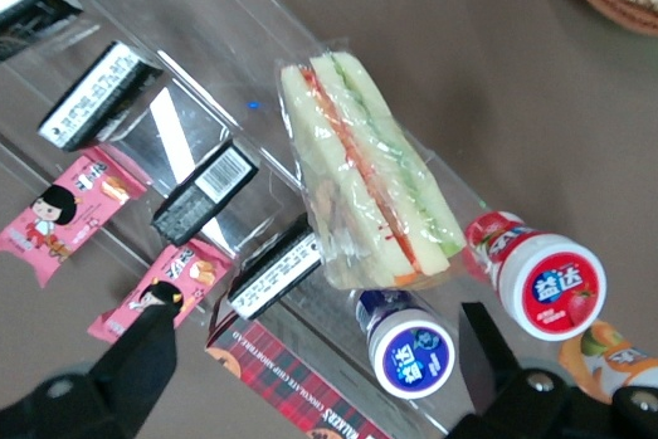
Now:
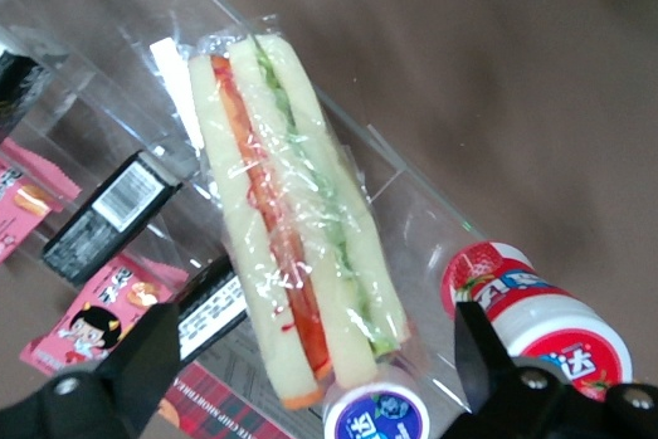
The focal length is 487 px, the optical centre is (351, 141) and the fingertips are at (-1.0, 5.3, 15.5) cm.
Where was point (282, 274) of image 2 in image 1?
[378, 205]
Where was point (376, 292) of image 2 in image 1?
[441, 217]
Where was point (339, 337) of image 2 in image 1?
[421, 244]
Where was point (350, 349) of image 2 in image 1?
[429, 251]
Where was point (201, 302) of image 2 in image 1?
[274, 262]
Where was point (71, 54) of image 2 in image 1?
[165, 70]
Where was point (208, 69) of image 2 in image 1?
[299, 76]
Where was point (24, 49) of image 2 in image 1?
[149, 61]
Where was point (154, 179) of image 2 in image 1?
[244, 161]
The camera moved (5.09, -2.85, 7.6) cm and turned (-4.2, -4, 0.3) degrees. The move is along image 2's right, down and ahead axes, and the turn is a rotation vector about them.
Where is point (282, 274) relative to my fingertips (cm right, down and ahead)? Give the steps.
In image 1: (378, 205)
Lens distortion: small
With the camera's turn undone = (378, 205) rotated by (4.2, 4, -0.3) degrees = (412, 169)
Shift in x = 412 - 282 = 130 px
Pixels from centre = 412 - 351 = 61 px
Depth = (focal length * move right - pixels from centre * move ahead) / shift = (487 * 5.09 - 61 * 7.6) / 130 = (2478.83 - 463.6) / 130 = 2015.23 / 130 = 15.5 cm
Right of the camera = (x - centre x) * depth / focal length = (282 - 351) * 15.5 / 487 = -2.2 cm
Down from the camera = (y - centre y) * depth / focal length = (274 - 141) * 15.5 / 487 = 4.2 cm
Offset = (right, down, depth) - fingertips = (-2.2, 4.2, 15.5) - (-1.0, 5.3, 15.5) = (-1.2, -1.1, 0.0) cm
If I closed now, would that point be between the fingertips? maybe
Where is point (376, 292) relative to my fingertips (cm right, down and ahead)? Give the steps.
In image 1: (441, 217)
Lens distortion: small
With the camera's turn undone = (441, 217) rotated by (4.2, 4, -0.3) degrees = (476, 181)
Shift in y = 181 - 292 = -111 px
Pixels from centre = 181 - 141 = 40 px
Depth = (focal length * move down - pixels from centre * move ahead) / shift = (487 * (-2.85) - 40 * 7.6) / (-111) = (-1387.95 - 304) / (-111) = -1691.95 / (-111) = 15.2 cm
Right of the camera = (x - centre x) * depth / focal length = (376 - 351) * 15.2 / 487 = 0.8 cm
Down from the camera = (y - centre y) * depth / focal length = (292 - 141) * 15.2 / 487 = 4.7 cm
Offset = (right, down, depth) - fingertips = (0.8, 4.7, 15.2) - (-1.0, 5.3, 15.5) = (1.8, -0.6, -0.3) cm
If I closed now, would that point be between the fingertips? yes
